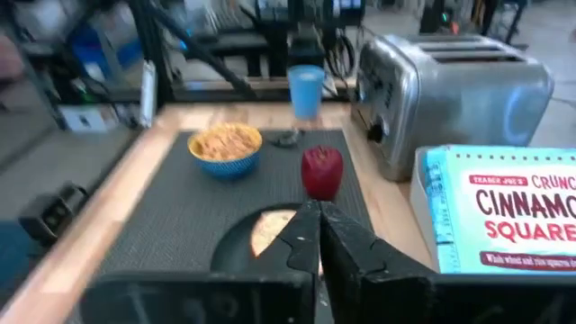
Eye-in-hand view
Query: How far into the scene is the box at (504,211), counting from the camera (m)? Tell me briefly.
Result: Around 0.270 m.
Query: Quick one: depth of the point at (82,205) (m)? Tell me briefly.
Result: That's 0.440 m.
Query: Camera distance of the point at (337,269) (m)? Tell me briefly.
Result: Depth: 0.076 m.
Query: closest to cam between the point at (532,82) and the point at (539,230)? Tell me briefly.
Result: That would be the point at (539,230).
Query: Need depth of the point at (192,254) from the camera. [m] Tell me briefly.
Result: Close to 0.369 m.
